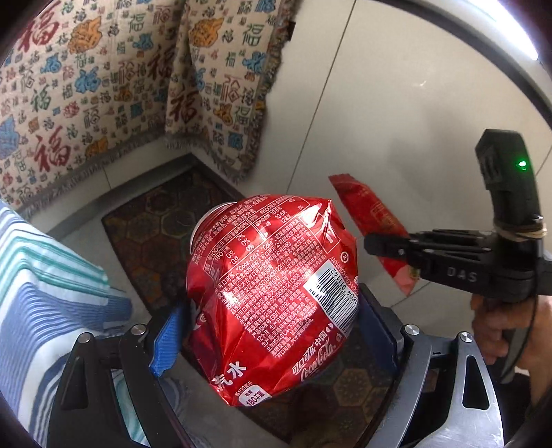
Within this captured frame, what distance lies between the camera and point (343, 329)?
87 millimetres

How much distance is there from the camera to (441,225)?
1.021 ft

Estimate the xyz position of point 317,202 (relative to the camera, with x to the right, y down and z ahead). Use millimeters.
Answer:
(21, -12, 100)

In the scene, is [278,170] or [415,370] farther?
[278,170]

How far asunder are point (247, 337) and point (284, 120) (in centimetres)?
45.6

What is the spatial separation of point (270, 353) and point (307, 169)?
1.434ft

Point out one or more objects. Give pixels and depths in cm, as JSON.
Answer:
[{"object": "wrapper", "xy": [373, 221], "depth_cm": 16.9}, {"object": "crushed red Coca-Cola can", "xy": [273, 293], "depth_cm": 8.1}]

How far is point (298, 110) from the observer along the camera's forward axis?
1.292 ft

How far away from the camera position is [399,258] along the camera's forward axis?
0.474ft

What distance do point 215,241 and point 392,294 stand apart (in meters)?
0.523

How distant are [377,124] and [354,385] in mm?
641

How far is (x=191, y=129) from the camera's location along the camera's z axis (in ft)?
1.909

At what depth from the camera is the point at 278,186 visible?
21.69 inches

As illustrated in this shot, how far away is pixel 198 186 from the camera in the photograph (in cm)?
79.9

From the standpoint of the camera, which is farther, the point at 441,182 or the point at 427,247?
the point at 441,182

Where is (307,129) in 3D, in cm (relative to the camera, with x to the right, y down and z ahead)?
(7.0, -20.5, 40.7)

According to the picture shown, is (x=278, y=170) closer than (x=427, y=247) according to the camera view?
No

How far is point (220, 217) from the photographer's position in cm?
9.5
